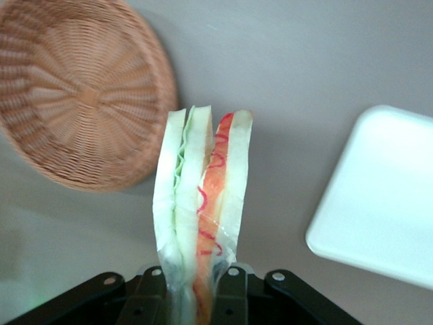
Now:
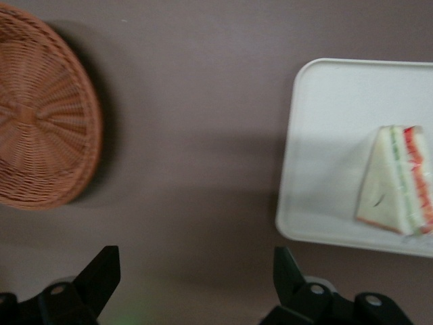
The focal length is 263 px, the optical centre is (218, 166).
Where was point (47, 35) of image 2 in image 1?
[143, 31]
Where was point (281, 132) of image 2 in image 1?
[332, 162]
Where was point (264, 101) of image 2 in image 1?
[325, 132]
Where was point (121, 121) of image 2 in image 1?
hidden
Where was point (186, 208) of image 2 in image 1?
hidden
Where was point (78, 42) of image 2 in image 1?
[160, 37]
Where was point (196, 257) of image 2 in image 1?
hidden
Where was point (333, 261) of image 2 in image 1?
[343, 276]
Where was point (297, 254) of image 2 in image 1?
[314, 265]
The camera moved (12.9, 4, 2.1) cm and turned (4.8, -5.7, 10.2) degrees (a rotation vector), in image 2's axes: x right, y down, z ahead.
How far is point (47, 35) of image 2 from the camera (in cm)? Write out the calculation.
In image 1: (143, 31)
Lens distortion: small
Corrected for the turn = (143, 31) rotated by (-4.8, 5.7, -10.2) degrees = (153, 73)
Disparity in x = 153 - 47 = 106 px
Pixels from centre = 153 - 218 = -65 px
Depth = (focal length * move right - pixels from centre * move ahead) / disparity = (263 * 12.9 - (-65) * 2.1) / 106 = (3392.7 - (-136.5)) / 106 = 3529.2 / 106 = 33.3 cm
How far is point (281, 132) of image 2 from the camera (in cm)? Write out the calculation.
In image 1: (332, 162)
Lens distortion: small
Corrected for the turn = (332, 162) rotated by (-4.8, 5.7, -10.2) degrees = (364, 161)
Disparity in x = 364 - 281 = 83 px
Pixels from centre = 364 - 218 = 146 px
Depth = (focal length * move right - pixels from centre * move ahead) / disparity = (263 * 12.9 - 146 * 2.1) / 83 = (3392.7 - 306.6) / 83 = 3086.1 / 83 = 37.2 cm
